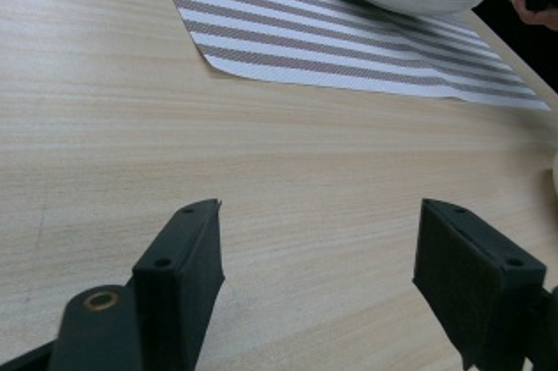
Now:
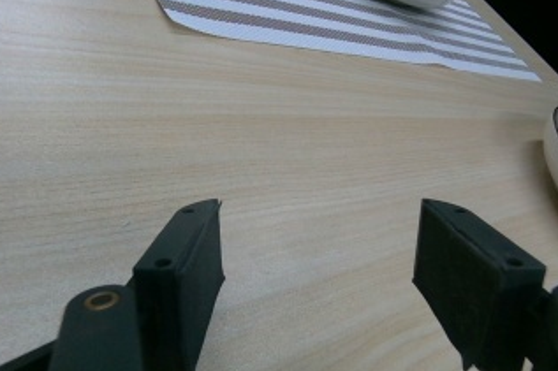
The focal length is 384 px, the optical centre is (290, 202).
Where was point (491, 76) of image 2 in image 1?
[501, 106]
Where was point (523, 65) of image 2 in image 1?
[533, 95]
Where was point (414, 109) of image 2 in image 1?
[429, 143]
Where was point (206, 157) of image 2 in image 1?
[240, 197]
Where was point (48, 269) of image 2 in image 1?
hidden
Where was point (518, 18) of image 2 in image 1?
[525, 45]
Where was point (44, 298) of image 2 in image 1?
hidden
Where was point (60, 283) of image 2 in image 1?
hidden
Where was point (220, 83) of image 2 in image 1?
[250, 124]
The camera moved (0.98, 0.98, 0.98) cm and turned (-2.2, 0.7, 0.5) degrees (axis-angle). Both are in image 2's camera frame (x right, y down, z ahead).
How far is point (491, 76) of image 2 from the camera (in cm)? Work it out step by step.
Same point in image 1: (501, 106)
Lens distortion: small
With the camera's turn undone = (501, 106) rotated by (2.2, -0.7, -0.5) degrees = (496, 89)
Parallax in y = 89 - 76 = 13 px
Pixels from centre = 89 - 202 = -113 px
Depth = (focal length × move down - pixels from centre × move ahead) / parallax = (384 × 0.98 - (-113) × 0.98) / 13 = (376.32 - (-110.74)) / 13 = 487.06 / 13 = 37.5 cm
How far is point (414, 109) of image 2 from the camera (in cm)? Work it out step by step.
Same point in image 1: (429, 143)
Lens distortion: small
With the camera's turn undone = (429, 143) rotated by (2.2, -0.7, -0.5) degrees = (424, 127)
Parallax in y = 127 - 109 = 18 px
Pixels from centre = 127 - 202 = -75 px
Depth = (focal length × move down - pixels from centre × move ahead) / parallax = (384 × 0.98 - (-75) × 0.98) / 18 = (376.32 - (-73.5)) / 18 = 449.82 / 18 = 25.0 cm
